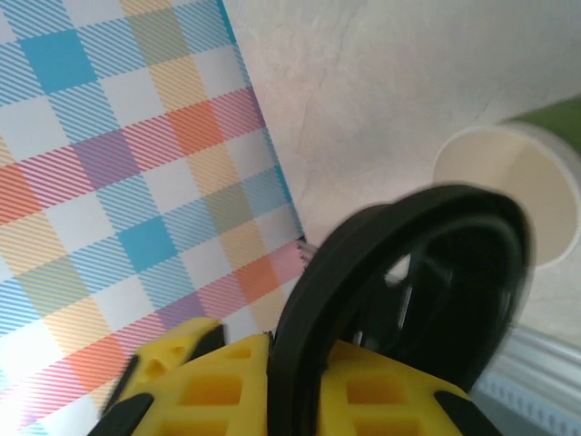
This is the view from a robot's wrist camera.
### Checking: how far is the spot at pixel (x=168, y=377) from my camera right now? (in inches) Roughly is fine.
3 inches

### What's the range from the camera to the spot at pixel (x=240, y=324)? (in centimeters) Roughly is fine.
79 centimeters

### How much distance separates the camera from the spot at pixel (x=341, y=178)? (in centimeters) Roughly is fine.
54 centimeters

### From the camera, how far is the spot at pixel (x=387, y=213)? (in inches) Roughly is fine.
3 inches

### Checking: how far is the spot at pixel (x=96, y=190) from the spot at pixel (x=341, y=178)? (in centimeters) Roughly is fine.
44 centimeters

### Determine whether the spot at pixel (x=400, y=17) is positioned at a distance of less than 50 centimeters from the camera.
yep

